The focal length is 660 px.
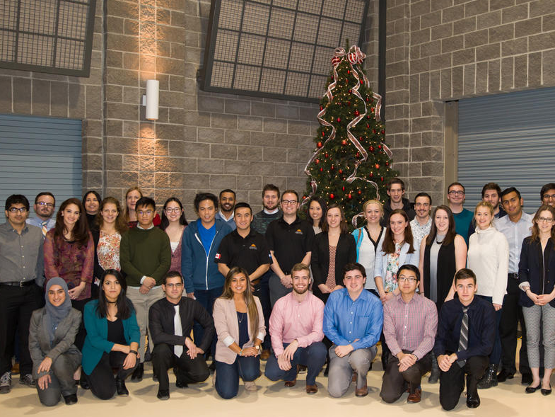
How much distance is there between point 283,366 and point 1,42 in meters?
4.52

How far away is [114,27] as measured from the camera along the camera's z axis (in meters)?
7.74

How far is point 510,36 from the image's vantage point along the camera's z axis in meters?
7.54

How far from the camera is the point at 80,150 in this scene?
793 cm

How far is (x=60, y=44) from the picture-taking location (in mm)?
7445

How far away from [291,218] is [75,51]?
3273 mm

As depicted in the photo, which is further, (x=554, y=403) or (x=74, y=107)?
(x=74, y=107)

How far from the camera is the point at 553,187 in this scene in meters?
5.81

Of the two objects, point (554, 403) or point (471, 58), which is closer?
point (554, 403)

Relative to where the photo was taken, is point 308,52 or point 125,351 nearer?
point 125,351

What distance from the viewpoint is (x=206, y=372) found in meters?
5.64

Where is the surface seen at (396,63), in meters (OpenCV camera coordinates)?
(1.59, -1.94, 8.84)

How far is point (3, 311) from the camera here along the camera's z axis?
5.70 meters

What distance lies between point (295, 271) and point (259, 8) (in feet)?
13.8

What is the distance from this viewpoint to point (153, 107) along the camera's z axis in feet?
26.0

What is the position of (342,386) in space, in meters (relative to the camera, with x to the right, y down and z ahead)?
(0.53, 1.44, 5.35)

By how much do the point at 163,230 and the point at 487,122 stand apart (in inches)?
168

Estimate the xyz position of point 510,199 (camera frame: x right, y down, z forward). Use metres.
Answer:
(2.08, -0.08, 5.83)

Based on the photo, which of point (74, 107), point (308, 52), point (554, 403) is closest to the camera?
point (554, 403)

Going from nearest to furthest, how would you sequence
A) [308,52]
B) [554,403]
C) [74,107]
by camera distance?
[554,403] → [74,107] → [308,52]

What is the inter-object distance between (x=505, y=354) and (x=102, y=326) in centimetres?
347

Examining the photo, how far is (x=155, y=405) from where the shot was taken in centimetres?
518

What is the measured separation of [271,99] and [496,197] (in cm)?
389
